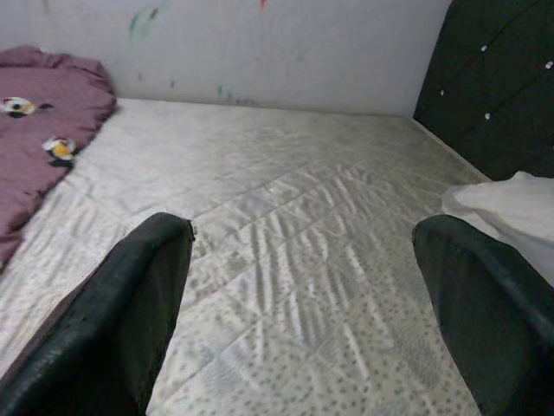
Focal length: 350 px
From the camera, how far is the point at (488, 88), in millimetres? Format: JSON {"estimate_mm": 1114}
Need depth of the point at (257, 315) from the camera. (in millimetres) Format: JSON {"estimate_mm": 578}
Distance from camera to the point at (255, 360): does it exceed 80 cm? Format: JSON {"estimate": false}
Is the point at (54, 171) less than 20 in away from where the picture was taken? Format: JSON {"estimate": false}
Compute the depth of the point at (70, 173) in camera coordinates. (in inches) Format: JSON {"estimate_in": 34.4}
